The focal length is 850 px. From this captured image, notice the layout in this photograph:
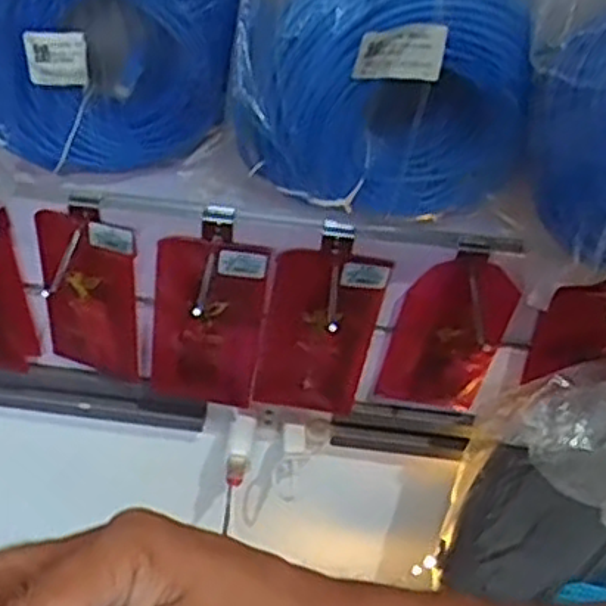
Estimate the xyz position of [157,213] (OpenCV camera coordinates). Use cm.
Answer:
(-11.2, -6.9, 64.8)

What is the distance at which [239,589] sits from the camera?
26.3cm

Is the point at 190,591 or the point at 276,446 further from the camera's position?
the point at 276,446

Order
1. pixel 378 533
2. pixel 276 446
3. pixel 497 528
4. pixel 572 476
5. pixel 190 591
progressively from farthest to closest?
pixel 378 533
pixel 276 446
pixel 497 528
pixel 572 476
pixel 190 591

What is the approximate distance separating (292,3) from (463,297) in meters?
0.276

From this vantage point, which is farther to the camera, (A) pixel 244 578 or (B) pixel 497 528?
(B) pixel 497 528

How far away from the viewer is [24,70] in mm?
495

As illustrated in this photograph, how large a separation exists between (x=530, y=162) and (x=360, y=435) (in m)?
0.373

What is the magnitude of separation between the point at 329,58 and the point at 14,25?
18.2 centimetres

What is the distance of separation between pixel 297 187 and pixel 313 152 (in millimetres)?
32

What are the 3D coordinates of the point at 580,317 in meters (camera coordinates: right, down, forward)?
(0.212, 0.011, 0.657)

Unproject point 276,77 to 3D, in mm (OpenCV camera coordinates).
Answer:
(-14, -122, 463)

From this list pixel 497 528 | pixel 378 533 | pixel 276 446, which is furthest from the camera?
pixel 378 533

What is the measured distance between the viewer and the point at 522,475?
0.678 meters

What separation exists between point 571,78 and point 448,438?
40.2 cm

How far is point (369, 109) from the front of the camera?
489 mm

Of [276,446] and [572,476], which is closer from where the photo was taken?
[572,476]

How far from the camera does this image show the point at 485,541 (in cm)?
75.6

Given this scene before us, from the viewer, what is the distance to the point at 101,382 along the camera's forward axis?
30.25 inches

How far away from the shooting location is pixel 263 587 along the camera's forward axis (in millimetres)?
267

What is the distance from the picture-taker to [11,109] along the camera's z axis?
0.508 metres

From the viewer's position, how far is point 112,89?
0.510 m

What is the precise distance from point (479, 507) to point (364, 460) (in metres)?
0.146
